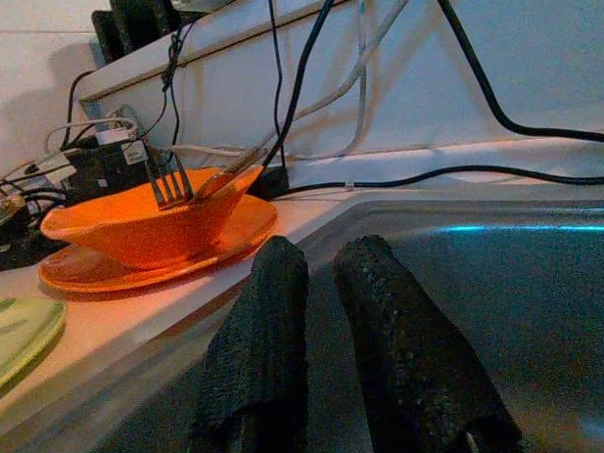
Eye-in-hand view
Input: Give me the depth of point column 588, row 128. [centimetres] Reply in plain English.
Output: Relative to the camera, point column 588, row 128 sits at a depth of 31.2 centimetres.
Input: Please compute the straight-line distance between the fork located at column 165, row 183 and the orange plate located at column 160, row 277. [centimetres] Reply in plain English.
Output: The fork located at column 165, row 183 and the orange plate located at column 160, row 277 are 7.6 centimetres apart.
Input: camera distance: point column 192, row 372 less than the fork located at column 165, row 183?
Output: Yes
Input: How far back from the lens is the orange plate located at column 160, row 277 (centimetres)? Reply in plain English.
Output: From the viewpoint of this photo, the orange plate located at column 160, row 277 is 30.4 centimetres away.
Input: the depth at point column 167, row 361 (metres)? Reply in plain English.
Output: From the lens, point column 167, row 361 is about 0.218 metres away.
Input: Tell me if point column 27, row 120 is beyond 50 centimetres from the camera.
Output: Yes
